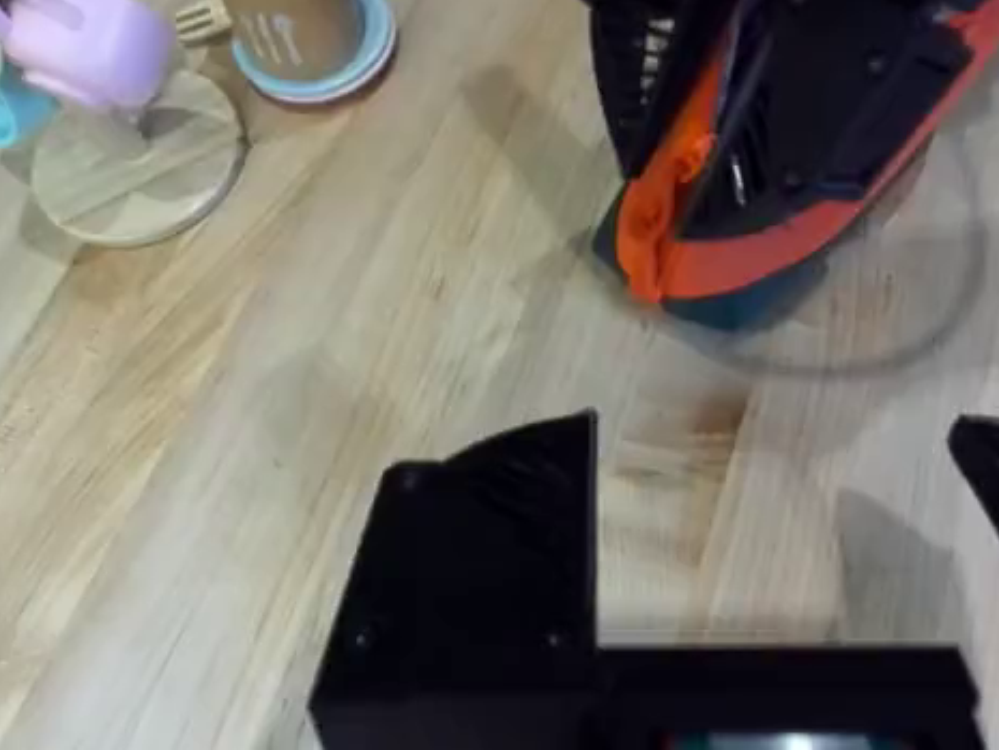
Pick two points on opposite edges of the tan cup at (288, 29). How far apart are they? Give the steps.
Real size ~ 5.6 cm
Endpoints: (235, 29), (362, 29)
Size in pixels = 362 - 235 = 127 px
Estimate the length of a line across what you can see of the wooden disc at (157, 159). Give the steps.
Real size ~ 9.8 cm
Endpoints: (39, 203), (239, 129)
Size in pixels = sqrt((239 - 39)**2 + (203 - 129)**2) = 213 px
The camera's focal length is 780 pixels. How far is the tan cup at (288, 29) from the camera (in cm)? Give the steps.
Depth = focal length * real size / size in pixels = 780 * 5.6 / 127 = 34.4 cm
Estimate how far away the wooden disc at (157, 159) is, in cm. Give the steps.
Depth = focal length * real size / size in pixels = 780 * 9.8 / 213 = 35.9 cm
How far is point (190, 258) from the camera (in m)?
0.366
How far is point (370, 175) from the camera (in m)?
0.378
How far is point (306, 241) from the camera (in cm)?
36.7
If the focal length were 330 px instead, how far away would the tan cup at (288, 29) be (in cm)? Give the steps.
Depth = focal length * real size / size in pixels = 330 * 5.6 / 127 = 14.6 cm
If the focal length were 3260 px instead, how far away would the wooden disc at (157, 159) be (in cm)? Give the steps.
Depth = focal length * real size / size in pixels = 3260 * 9.8 / 213 = 150.0 cm
